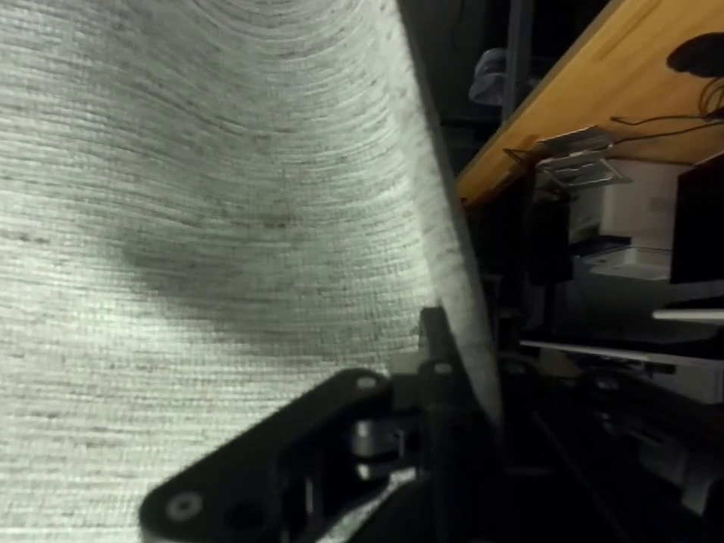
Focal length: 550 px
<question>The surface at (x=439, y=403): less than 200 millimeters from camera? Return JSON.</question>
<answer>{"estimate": true}</answer>
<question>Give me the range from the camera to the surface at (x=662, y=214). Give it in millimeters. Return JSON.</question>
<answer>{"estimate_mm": 783}</answer>
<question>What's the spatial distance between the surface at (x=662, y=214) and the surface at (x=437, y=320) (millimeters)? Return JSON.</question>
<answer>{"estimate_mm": 747}</answer>
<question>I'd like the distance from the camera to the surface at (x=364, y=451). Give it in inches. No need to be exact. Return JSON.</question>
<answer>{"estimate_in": 5}</answer>
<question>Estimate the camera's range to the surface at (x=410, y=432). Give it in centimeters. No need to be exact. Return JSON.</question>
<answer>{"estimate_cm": 12}</answer>
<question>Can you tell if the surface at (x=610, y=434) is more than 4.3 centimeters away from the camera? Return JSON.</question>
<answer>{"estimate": true}</answer>
